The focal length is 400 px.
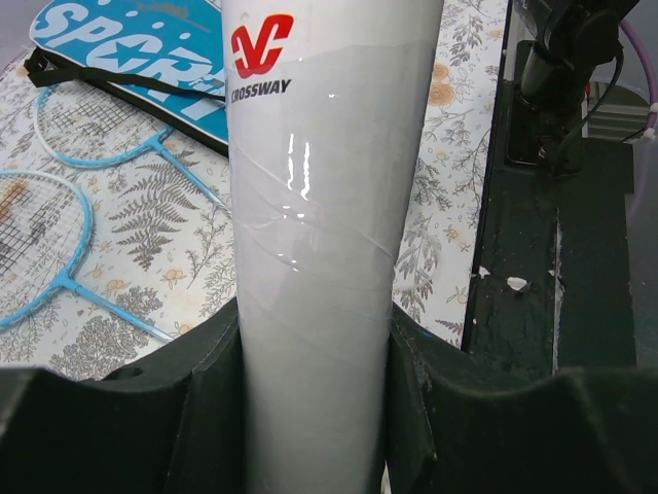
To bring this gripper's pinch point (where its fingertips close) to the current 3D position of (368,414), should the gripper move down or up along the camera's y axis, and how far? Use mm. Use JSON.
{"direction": "down", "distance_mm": 23}

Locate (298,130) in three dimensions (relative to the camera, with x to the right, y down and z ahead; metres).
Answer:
(-0.005, -0.026, 0.086)

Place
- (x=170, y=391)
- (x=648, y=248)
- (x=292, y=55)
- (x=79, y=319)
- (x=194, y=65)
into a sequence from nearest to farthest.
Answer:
(x=170, y=391) → (x=292, y=55) → (x=648, y=248) → (x=79, y=319) → (x=194, y=65)

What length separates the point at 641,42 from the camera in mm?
450

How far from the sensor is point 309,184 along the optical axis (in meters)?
0.087

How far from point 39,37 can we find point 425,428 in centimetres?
77.4

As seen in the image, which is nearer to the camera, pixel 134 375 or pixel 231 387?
pixel 134 375

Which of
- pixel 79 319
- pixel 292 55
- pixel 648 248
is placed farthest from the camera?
pixel 79 319

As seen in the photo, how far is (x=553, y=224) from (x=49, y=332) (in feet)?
1.557

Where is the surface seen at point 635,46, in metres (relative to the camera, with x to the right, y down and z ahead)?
(0.346, -0.224, 0.439)

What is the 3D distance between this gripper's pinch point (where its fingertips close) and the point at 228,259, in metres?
0.253

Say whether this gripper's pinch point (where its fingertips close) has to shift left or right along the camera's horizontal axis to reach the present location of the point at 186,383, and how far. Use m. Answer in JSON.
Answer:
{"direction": "left", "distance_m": 0.022}

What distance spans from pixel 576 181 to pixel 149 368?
1.387 feet

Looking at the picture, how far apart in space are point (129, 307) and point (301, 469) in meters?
0.328

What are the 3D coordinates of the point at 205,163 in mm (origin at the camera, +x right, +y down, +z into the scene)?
(-132, -99, 457)

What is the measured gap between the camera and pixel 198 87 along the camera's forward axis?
49.8 cm

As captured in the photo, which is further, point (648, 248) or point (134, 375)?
point (648, 248)

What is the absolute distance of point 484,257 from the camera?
1.172 ft

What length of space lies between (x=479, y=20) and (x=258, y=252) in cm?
58.0

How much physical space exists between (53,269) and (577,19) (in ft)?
1.739

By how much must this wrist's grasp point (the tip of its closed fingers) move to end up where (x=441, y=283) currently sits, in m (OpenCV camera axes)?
(0.105, 0.010, 0.198)

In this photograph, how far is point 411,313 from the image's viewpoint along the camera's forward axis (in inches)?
13.25

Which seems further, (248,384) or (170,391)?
(248,384)

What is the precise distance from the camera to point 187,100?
482 millimetres

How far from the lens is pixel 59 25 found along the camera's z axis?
62.0cm

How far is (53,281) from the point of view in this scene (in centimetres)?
39.0

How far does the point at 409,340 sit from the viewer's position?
0.096 m
